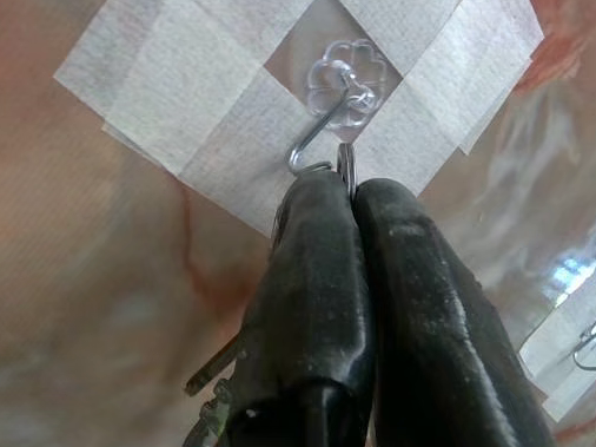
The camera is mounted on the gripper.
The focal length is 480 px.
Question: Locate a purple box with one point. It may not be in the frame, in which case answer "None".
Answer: None

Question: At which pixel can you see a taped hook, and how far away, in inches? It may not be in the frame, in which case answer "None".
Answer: (313,131), 5 in

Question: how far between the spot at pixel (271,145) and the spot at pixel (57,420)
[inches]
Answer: 4 in

